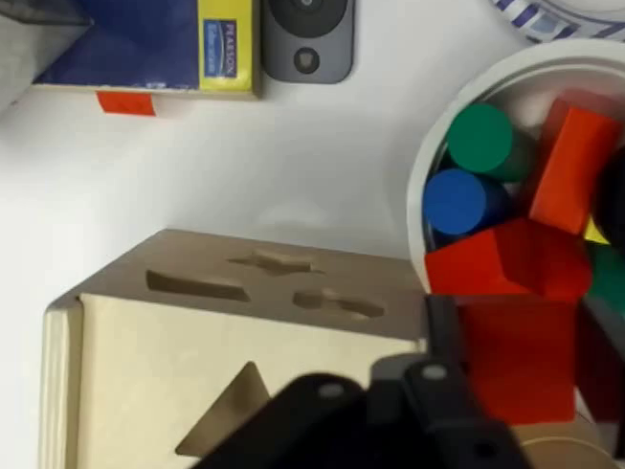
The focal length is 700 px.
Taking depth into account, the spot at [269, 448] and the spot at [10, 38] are 22 centimeters apart.
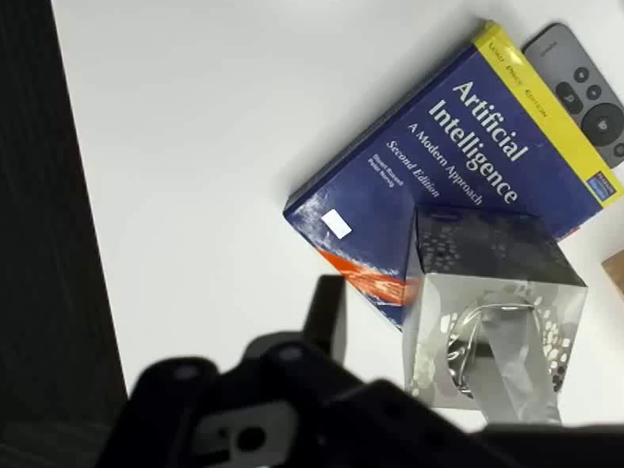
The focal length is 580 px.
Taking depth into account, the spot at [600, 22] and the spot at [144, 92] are 39 centimeters apart.
